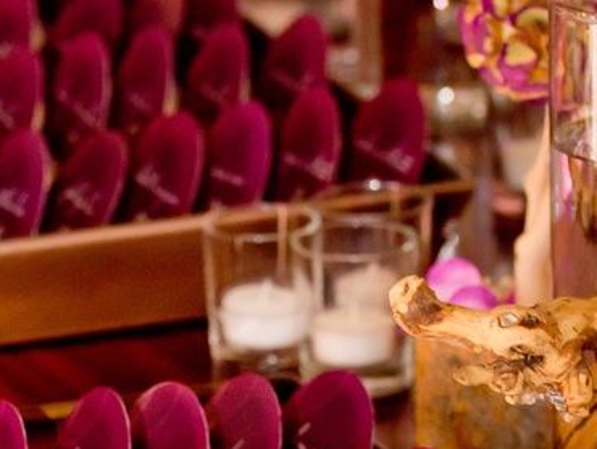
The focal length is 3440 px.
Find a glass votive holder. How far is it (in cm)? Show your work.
Position in the image: (354, 296)
Edge pixels: (346, 214), (371, 394)
Size in pixels = √((371 − 346)² + (394 − 214)²) = 182 px
Real size ≈ 8.2 cm
Distance from the camera = focal length × real size / size in pixels = 3440 × 8.2 / 182 = 155.0 cm
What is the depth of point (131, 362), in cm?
165.6
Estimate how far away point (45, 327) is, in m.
1.688
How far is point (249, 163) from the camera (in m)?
1.732
